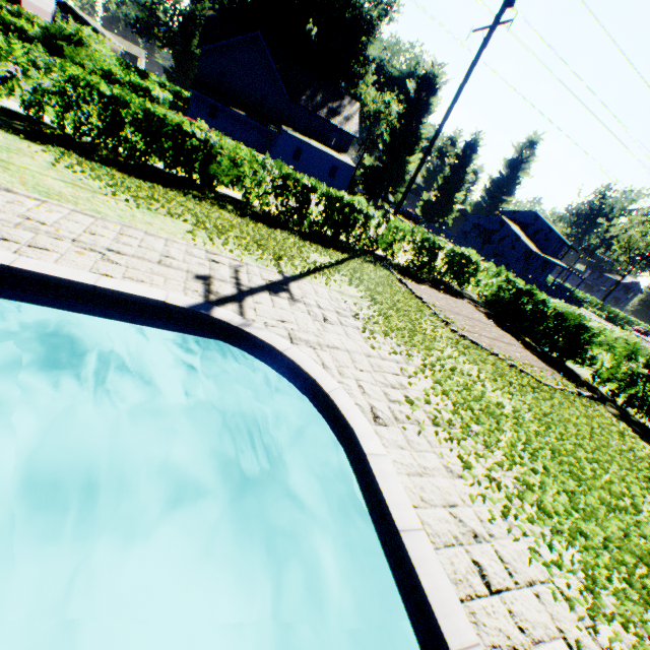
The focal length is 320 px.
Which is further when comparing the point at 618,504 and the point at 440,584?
the point at 618,504

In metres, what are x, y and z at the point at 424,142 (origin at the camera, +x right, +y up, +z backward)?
(23.52, 43.30, -77.19)

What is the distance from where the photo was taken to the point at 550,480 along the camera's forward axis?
4.96 m

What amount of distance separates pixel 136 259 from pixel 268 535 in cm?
500

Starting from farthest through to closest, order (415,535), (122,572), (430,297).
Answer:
(430,297) > (122,572) > (415,535)

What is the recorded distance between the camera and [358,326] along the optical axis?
6.83 meters

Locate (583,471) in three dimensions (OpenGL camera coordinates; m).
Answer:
(4.40, -2.50, -5.53)

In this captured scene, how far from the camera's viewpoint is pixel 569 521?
4.31 meters

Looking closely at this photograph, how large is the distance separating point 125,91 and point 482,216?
174 feet

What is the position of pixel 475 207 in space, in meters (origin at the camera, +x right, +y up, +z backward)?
(34.49, 26.82, -74.31)

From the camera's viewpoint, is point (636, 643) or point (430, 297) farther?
point (430, 297)

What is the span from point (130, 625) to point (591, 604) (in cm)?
505

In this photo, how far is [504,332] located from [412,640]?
11.9m

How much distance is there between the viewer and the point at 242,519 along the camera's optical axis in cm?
549

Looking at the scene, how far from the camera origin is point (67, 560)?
4137mm

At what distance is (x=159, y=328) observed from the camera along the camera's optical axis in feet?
15.7

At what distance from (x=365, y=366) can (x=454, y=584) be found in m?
3.12

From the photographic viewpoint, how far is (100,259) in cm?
479

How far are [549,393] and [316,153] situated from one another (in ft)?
130

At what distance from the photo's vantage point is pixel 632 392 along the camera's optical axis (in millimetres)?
10648

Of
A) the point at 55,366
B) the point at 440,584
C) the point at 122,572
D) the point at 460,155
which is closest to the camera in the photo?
the point at 440,584

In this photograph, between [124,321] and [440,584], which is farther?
[124,321]

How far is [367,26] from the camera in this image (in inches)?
1950
